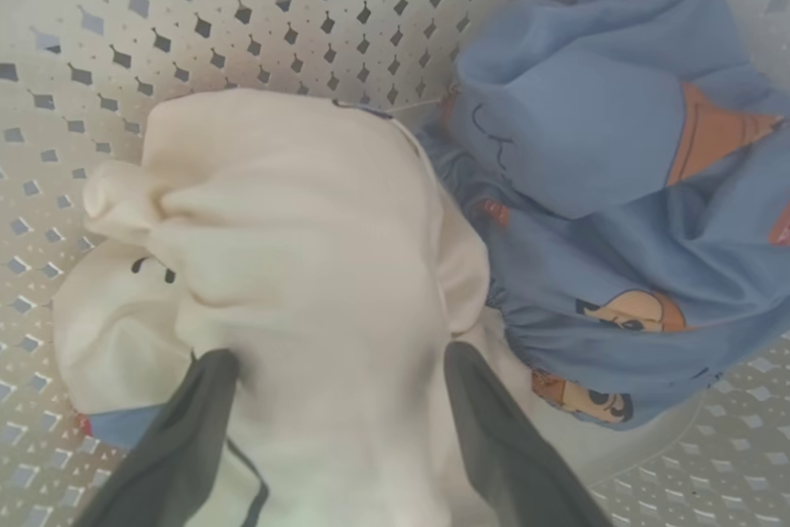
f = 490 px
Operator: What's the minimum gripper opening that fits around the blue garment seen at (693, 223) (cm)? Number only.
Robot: 13.3
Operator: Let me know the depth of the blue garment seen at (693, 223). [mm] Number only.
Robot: 130
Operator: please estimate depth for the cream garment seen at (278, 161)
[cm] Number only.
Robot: 11.2
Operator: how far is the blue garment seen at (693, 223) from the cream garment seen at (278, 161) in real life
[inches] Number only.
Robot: 4.4
